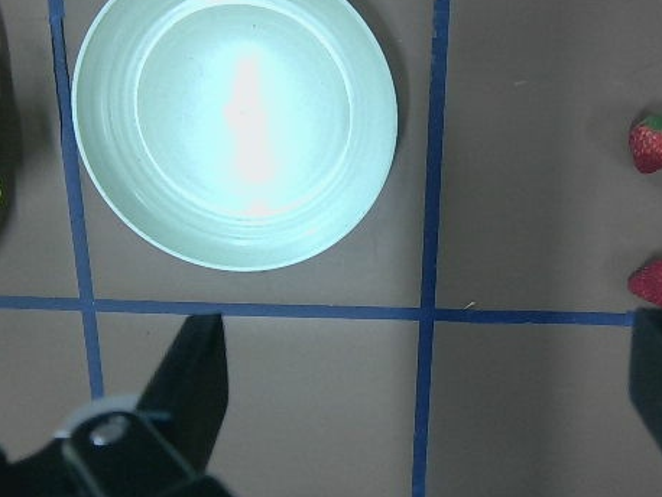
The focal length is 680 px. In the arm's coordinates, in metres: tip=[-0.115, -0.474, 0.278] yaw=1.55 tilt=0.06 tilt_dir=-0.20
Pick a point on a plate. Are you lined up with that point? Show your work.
Plate: at (234, 109)
Going straight down, the gripper lands at: (411, 107)
Gap right in the image: about -0.111 m
Gap up in the image: about 0.002 m
Image right, in the arm's axes = (cos(yaw), sin(yaw)) = (cos(1.55), sin(1.55)) = (0.021, 1.000)
Image up, in the arm's axes = (-sin(yaw), cos(yaw)) = (-1.000, 0.021)
Move = gap right * image right + gap up * image up = -0.111 * (0.021, 1.000) + 0.002 * (-1.000, 0.021) = (-0.004, -0.111) m
New position = tip + move = (-0.115, -0.474) + (-0.004, -0.111) = (-0.119, -0.585) m
Length of the move = sqrt((-0.004)^2 + (-0.111)^2) = 0.111 m
Lined up (within 0.02 m)? 0.111 >= 0.02, so no
